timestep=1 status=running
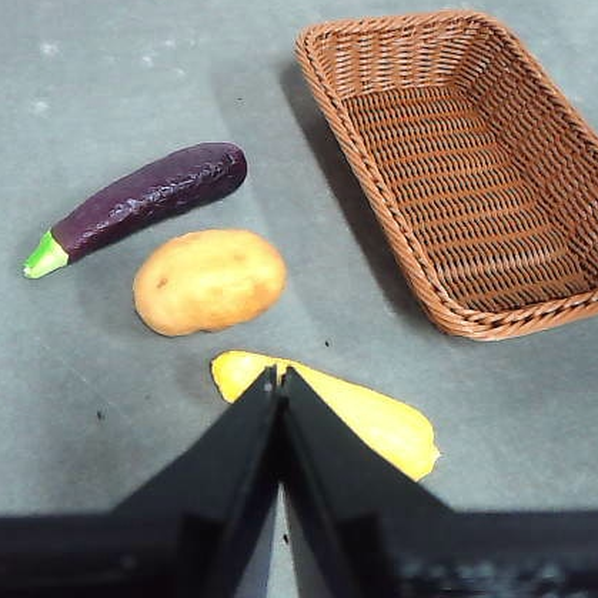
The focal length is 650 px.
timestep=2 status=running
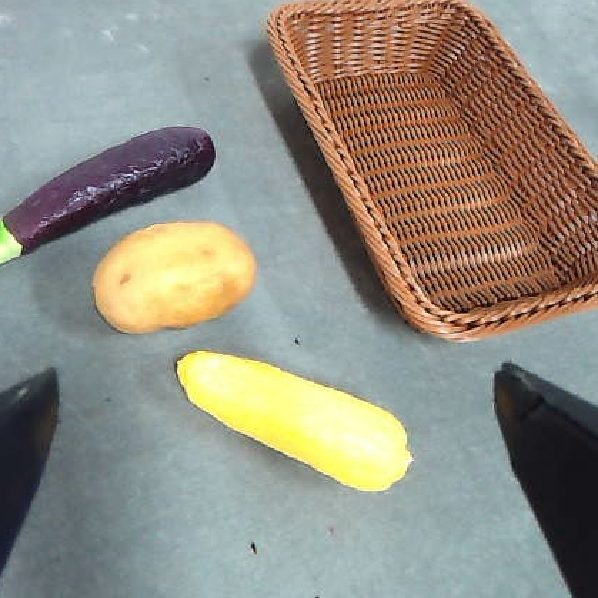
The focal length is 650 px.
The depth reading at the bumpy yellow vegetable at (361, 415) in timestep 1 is 35 centimetres.
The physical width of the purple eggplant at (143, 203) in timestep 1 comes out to 4 centimetres.
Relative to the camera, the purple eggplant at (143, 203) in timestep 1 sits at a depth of 44 centimetres.
